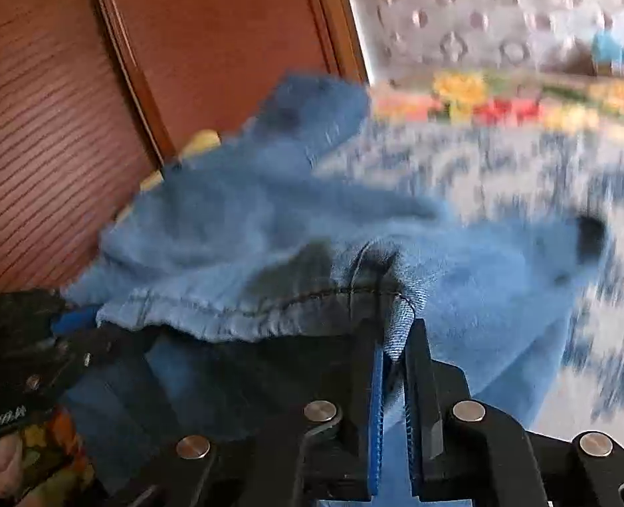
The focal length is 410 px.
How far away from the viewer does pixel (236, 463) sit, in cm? 7.2 centimeters
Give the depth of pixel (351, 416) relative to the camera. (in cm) 8.1 centimeters
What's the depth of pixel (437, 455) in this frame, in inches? 2.8 inches
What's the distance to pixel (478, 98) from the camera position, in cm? 115.7 centimeters
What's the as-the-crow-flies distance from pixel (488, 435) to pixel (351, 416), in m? 0.027 meters
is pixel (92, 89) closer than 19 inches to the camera No
